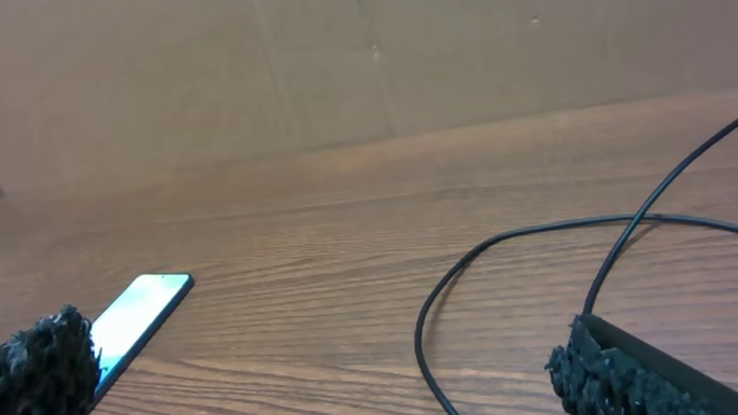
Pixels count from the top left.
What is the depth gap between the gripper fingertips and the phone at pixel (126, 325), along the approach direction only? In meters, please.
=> 0.257 m
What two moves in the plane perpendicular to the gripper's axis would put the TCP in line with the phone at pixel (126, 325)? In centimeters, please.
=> 19.2 cm left, then 24.2 cm down
